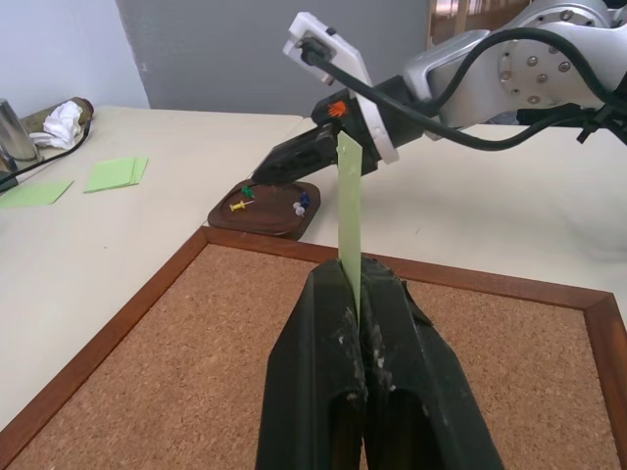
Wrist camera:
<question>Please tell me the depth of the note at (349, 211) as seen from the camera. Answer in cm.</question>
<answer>Approximately 8.7 cm.</answer>
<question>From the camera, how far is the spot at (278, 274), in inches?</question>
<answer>Approximately 10.7 in.</answer>
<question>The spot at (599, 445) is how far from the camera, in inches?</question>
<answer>Approximately 6.6 in.</answer>
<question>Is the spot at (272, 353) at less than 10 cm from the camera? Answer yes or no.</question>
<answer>Yes.</answer>
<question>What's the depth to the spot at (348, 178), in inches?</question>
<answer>Approximately 3.6 in.</answer>
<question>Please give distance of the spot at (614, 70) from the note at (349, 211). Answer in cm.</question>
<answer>Approximately 21.0 cm.</answer>
